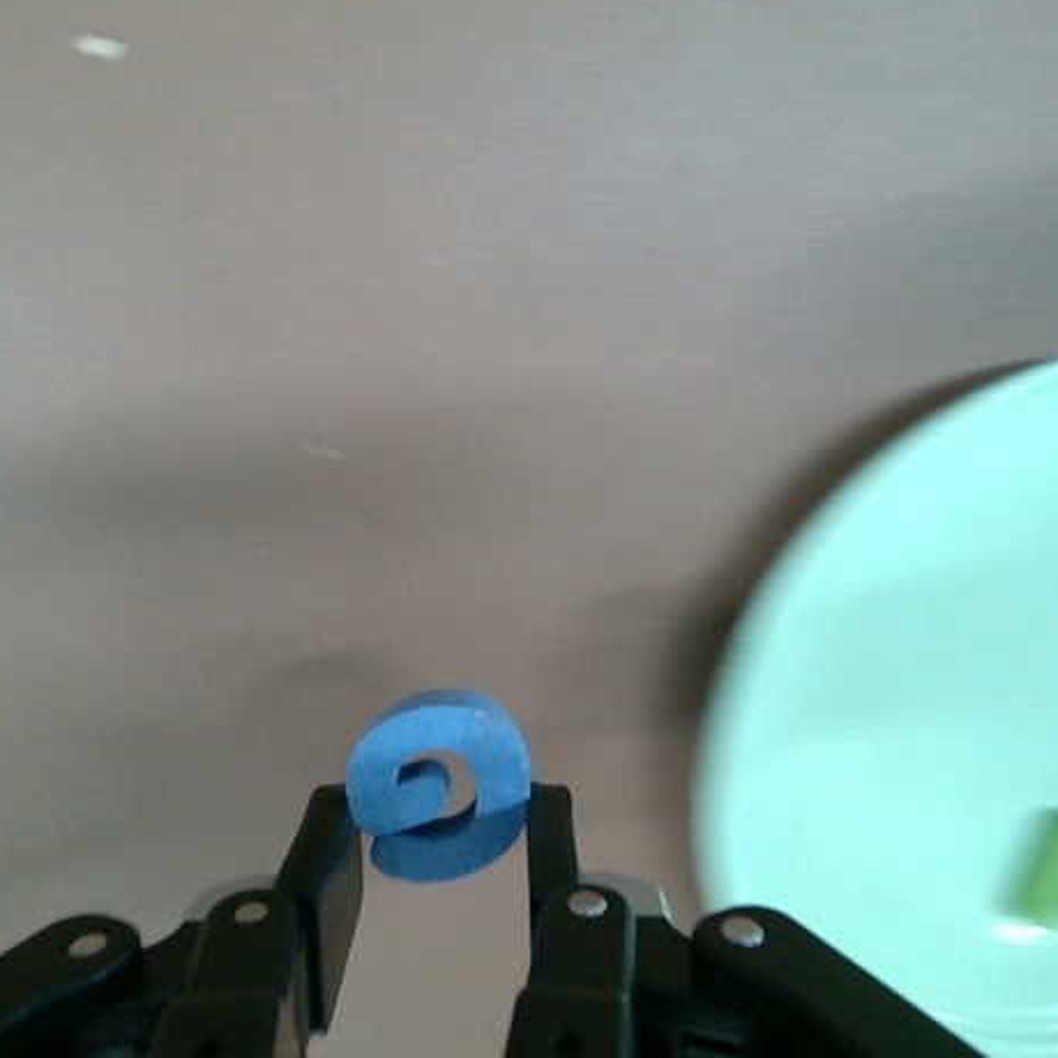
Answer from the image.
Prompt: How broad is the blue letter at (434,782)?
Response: Around 3.1 cm.

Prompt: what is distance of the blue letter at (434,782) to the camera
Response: Around 14.9 cm.

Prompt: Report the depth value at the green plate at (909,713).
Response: Around 21.7 cm.

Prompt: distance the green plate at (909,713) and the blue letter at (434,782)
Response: Around 13.0 cm.

